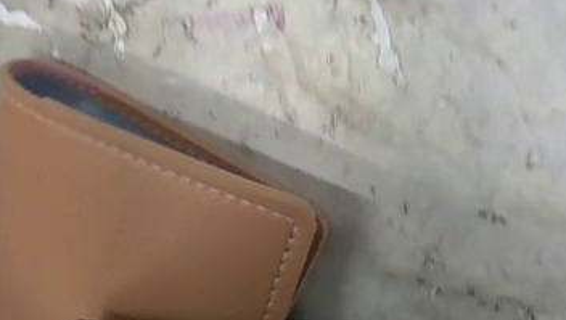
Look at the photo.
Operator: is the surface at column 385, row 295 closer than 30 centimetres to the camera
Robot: Yes.
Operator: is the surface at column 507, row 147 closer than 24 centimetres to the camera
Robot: Yes.
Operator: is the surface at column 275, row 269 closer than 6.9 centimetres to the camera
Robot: No.
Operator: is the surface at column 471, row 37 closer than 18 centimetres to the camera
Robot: Yes.
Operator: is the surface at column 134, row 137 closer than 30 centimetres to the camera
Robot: Yes.
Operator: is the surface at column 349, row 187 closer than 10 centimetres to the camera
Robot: No.
